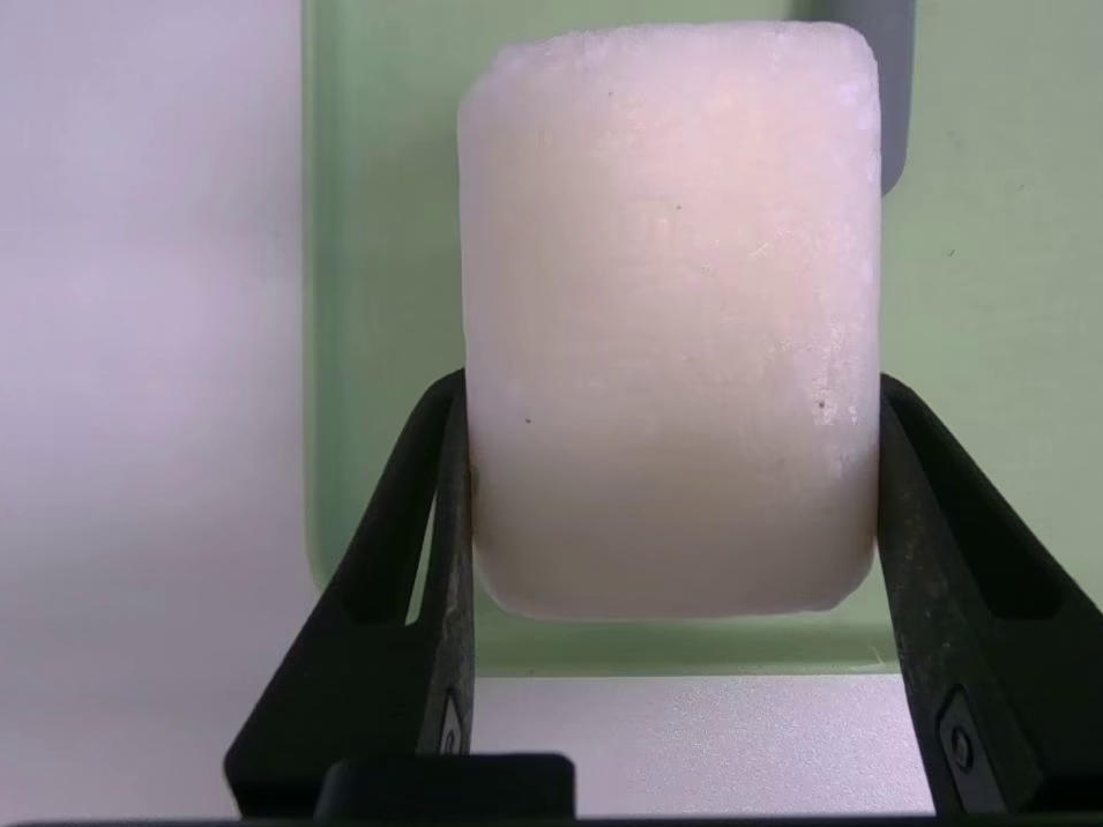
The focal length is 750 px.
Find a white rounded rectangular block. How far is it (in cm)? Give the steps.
Pixel: (672, 142)
Edge pixels: (466, 328), (877, 315)
Span in pixels = sqrt((877 - 466)^2 + (328 - 315)^2) = 411 px
Real span ≈ 5.5 cm
Depth = focal length * real span / span in pixels = 750 * 5.5 / 411 = 10.0 cm
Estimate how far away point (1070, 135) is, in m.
0.188
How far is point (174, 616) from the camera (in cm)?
19.9
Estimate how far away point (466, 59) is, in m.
0.200
